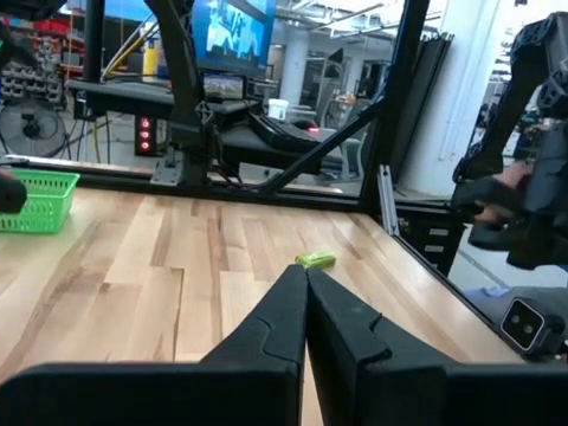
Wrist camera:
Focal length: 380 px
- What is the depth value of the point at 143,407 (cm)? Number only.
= 3.5
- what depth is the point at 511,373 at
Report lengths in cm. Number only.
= 3.6
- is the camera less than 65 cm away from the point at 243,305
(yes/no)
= Yes.
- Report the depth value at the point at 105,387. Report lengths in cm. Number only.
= 3.5
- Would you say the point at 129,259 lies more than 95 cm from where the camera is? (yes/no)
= No.
